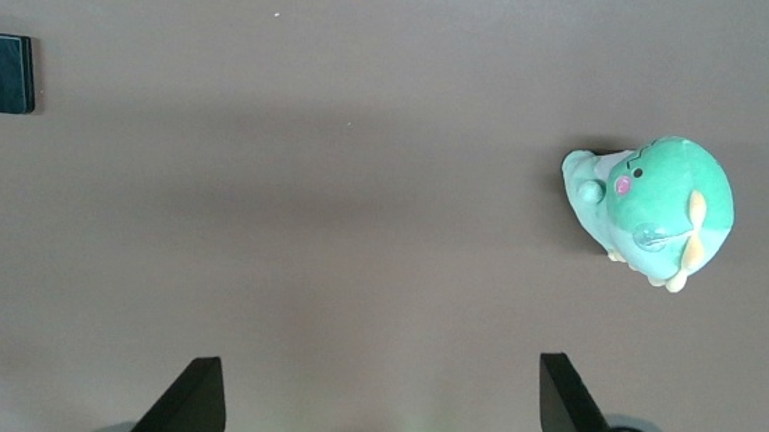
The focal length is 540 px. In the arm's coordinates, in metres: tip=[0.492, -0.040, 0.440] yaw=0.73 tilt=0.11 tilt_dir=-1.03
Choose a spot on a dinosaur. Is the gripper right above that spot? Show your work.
Dinosaur: pixel (654, 210)
Where the gripper would land: (412, 132)
Error right in the picture ≈ 0.201 m
Error up in the picture ≈ -0.040 m
Picture right, in the arm's axes = (cos(yaw), sin(yaw)) = (cos(0.73), sin(0.73)) = (0.745, 0.667)
Picture up, in the arm's axes = (-sin(yaw), cos(yaw)) = (-0.667, 0.745)
Move = error right × picture right + error up × picture up = 0.201 × (0.745, 0.667) + (-0.040) × (-0.667, 0.745) = (0.176, 0.104) m
Target = tip + move = (0.492, -0.040) + (0.176, 0.104) = (0.668, 0.064) m
Distance to move = √(0.176² + 0.104²) = 0.204 m
Lined up (within 0.02 m)? 0.204 ≥ 0.02, so no
